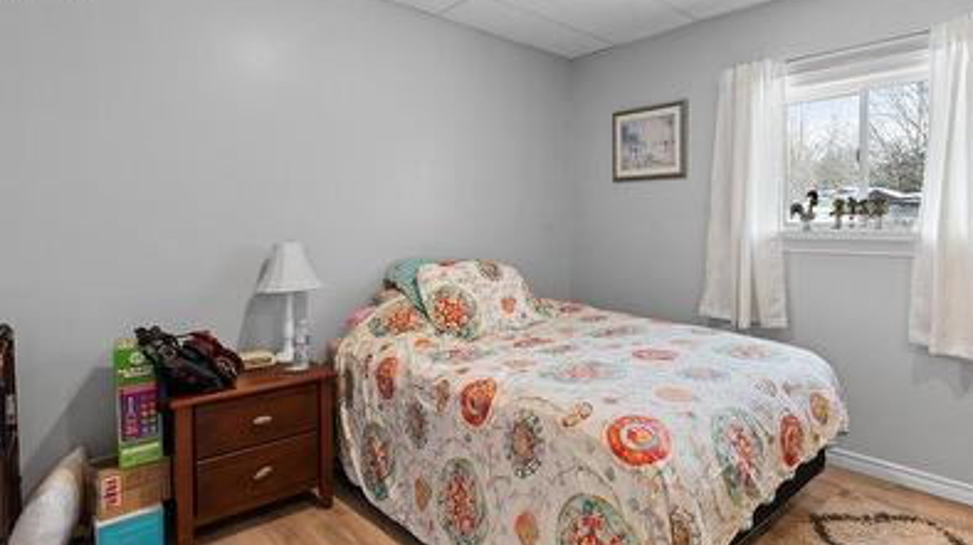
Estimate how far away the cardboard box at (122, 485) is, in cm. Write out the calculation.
Opposite edges: (86, 489), (170, 489)
True size ≈ 29.6 cm
Apparent size = 170 - 86 = 84 px
Focal length ≈ 550 px
Distance from the camera = focal length · true size / apparent size = 550 · 29.6 / 84 = 193.8 cm
